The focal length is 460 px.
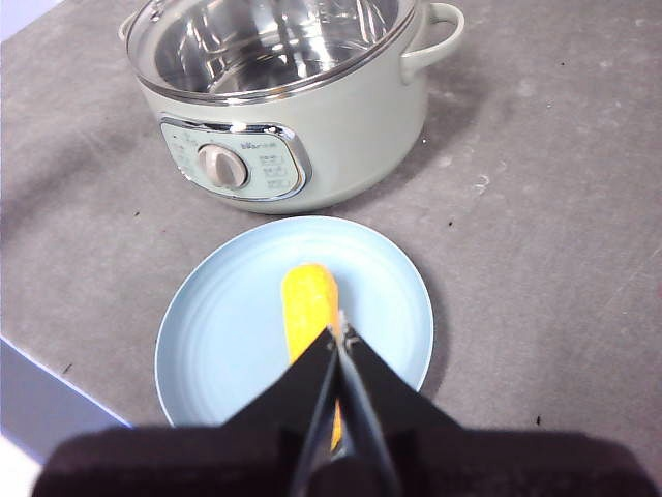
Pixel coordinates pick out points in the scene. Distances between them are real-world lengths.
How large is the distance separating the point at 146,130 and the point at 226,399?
1.146ft

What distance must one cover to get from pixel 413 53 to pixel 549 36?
0.264 metres

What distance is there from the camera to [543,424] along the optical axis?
0.293m

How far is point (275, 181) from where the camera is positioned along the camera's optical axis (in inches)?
14.12

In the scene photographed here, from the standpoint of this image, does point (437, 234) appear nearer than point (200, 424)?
No

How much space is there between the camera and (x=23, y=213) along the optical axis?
491 mm

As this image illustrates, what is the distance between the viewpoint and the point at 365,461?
8.8 centimetres

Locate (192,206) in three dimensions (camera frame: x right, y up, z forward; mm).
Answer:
(-143, 40, 457)

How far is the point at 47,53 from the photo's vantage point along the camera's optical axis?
696 mm

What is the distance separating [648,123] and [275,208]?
339 mm

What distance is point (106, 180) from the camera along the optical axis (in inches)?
19.69

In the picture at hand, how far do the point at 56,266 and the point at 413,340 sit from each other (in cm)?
33.9

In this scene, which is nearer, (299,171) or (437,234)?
(299,171)

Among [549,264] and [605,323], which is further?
[549,264]

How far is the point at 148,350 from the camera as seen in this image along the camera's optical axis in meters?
0.371

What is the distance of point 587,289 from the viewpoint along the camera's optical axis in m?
0.339

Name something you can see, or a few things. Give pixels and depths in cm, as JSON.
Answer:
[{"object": "plate", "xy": [222, 321], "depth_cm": 36.9}, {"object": "corn", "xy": [307, 299], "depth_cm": 32.5}, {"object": "steamer", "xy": [310, 134], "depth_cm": 33.6}]

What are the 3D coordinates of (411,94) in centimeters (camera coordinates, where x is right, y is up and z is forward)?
(5.7, 12.1, 37.1)
